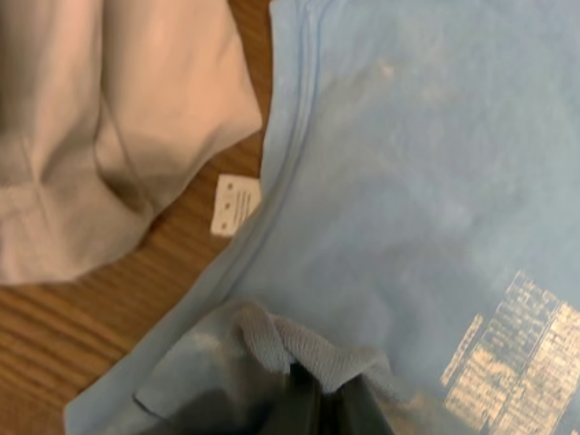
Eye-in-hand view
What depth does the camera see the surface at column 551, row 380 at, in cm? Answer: About 18.2 centimeters
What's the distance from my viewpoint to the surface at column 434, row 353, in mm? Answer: About 183 millimeters
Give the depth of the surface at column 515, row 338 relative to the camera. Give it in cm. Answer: About 18.5 centimeters
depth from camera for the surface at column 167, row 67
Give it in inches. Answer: About 6.6 inches
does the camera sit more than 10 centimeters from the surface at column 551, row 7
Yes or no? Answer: Yes
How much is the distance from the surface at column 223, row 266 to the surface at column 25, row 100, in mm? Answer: About 94 millimeters
